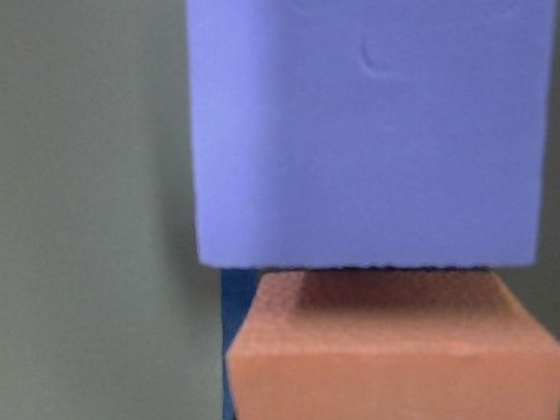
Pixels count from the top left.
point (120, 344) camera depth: 18.8 centimeters
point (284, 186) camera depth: 10.9 centimeters
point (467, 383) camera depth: 10.6 centimeters
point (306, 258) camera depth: 11.1 centimeters
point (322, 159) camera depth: 10.7 centimeters
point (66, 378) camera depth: 19.2 centimeters
